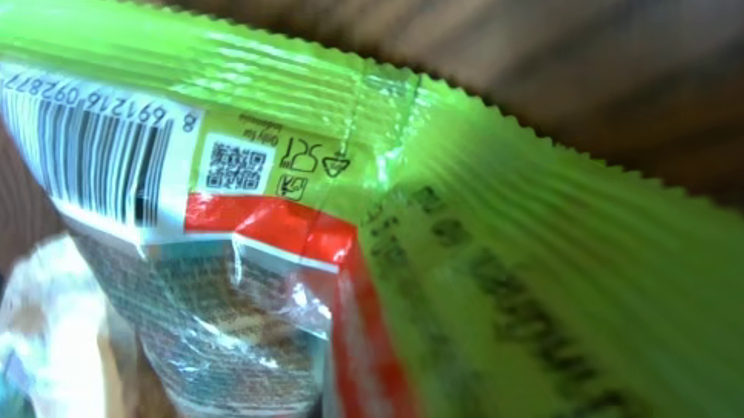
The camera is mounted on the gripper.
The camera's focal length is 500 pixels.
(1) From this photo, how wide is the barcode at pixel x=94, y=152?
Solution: 0.6 in
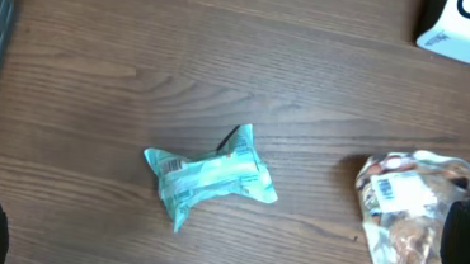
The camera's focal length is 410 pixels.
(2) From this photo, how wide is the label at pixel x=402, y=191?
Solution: 1.5 in
